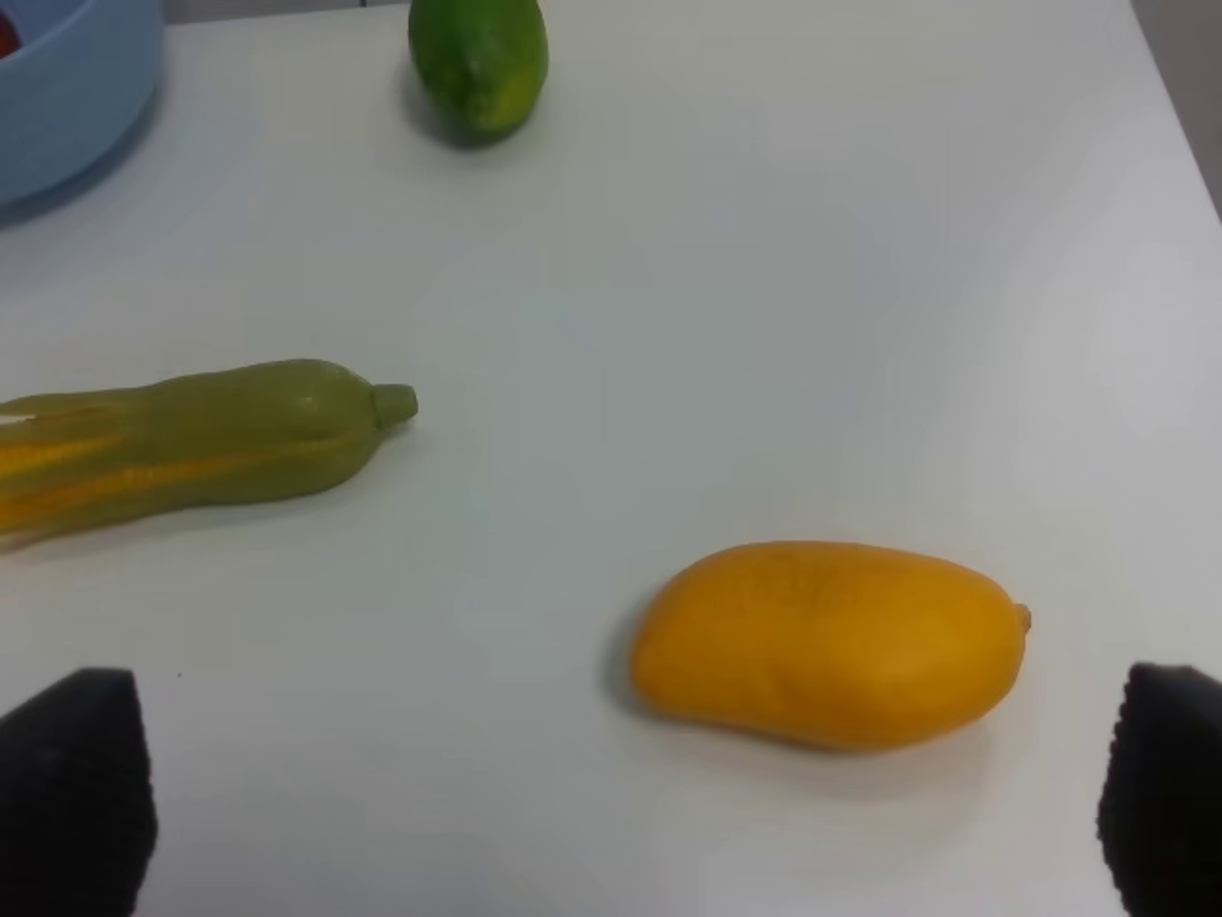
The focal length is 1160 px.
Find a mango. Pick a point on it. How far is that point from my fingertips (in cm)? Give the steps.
Where the fingertips would meet: at (639, 749), depth ~ 12.0 cm
Mango: at (825, 644), depth ~ 33.7 cm
Ahead = object depth - fingertip depth = 33.7 - 12.0 = 21.7 cm
Right of the fingertips ~ 5.8 cm
Down from the fingertips ~ 2.4 cm
Distance = sqrt(ahead**2 + right**2 + down**2) = sqrt(21.7**2 + 5.8**2 + 2.4**2) = 22.6 cm
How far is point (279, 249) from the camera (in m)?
0.532
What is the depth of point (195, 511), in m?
0.453
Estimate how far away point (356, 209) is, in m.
0.545
